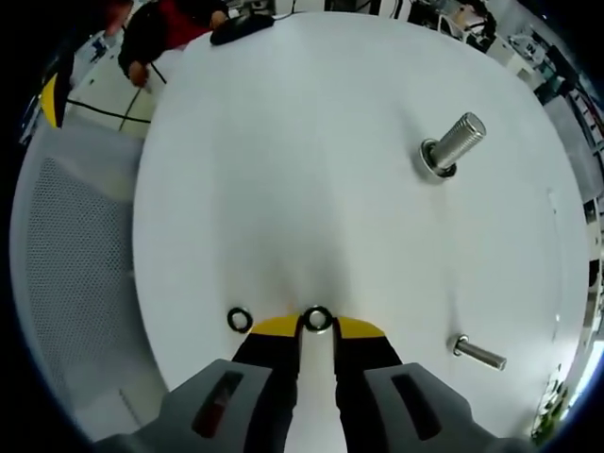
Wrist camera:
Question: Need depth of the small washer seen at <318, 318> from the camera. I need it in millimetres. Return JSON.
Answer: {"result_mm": 121}

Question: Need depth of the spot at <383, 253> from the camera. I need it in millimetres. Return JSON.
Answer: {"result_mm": 129}

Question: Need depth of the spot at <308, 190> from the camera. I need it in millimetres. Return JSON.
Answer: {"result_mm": 137}

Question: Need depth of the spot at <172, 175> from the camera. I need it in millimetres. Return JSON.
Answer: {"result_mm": 141}

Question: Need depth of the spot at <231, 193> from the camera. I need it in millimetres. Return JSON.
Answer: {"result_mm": 137}

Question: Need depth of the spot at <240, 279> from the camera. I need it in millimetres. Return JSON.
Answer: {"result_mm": 126}

